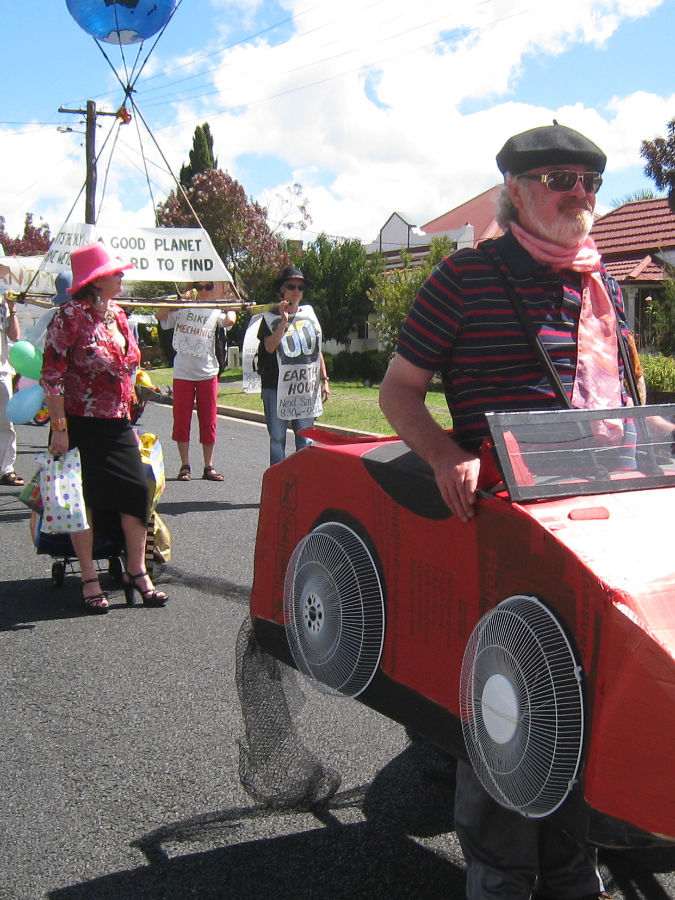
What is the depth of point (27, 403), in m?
8.04
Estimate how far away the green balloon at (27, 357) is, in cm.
887.5
